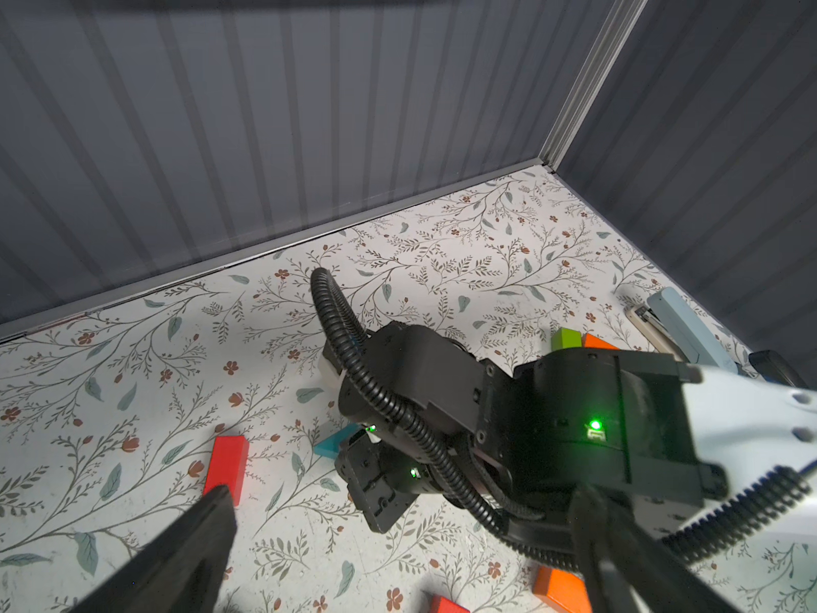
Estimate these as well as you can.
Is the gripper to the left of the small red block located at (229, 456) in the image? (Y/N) N
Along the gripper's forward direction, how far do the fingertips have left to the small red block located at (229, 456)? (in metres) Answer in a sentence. Looking down the gripper's axis, the fingertips are behind the small red block located at (229, 456) by 0.181 metres.
